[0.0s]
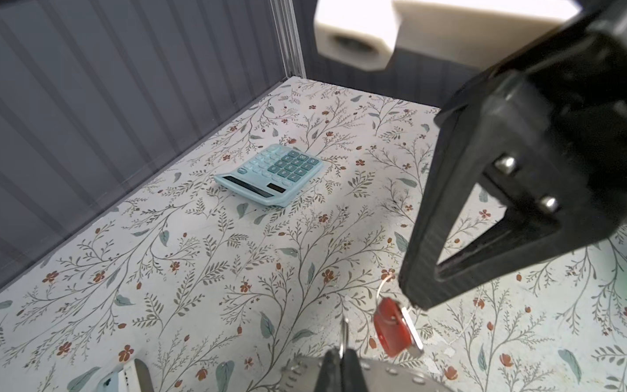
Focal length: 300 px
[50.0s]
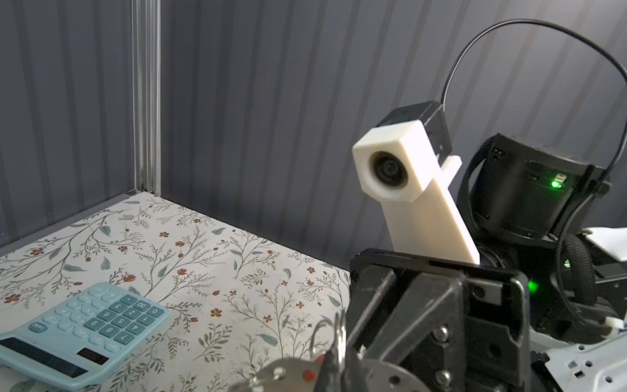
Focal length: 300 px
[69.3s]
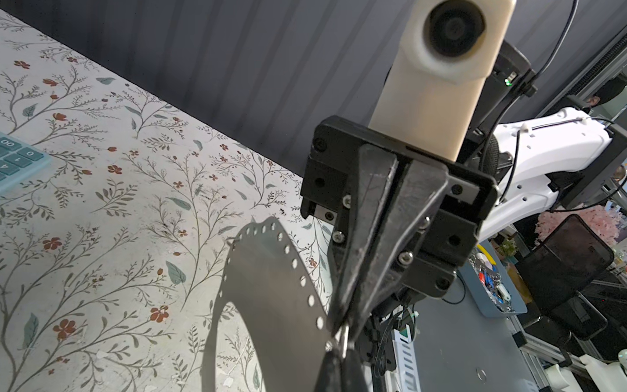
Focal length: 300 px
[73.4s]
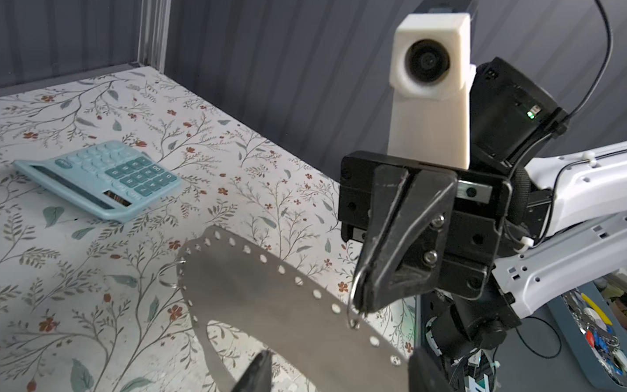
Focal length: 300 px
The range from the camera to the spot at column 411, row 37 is 14 centimetres.
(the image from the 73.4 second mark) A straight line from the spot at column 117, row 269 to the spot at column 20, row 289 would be 8 centimetres long.
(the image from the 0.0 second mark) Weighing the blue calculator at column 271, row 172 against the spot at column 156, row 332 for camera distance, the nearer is the spot at column 156, row 332.
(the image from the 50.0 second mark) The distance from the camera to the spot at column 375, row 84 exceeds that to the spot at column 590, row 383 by 27 centimetres.
